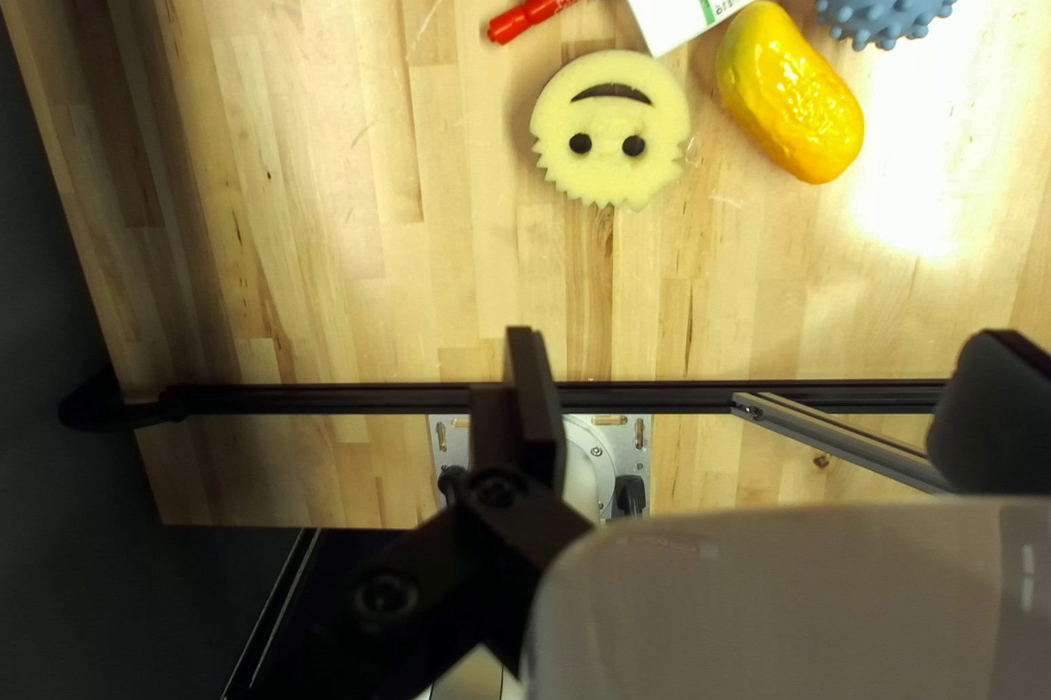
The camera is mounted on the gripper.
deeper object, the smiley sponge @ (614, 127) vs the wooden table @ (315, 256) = the wooden table
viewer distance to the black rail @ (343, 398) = 61.4 centimetres
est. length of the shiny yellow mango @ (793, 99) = 11.4 centimetres
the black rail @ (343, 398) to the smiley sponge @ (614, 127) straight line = 30.6 centimetres
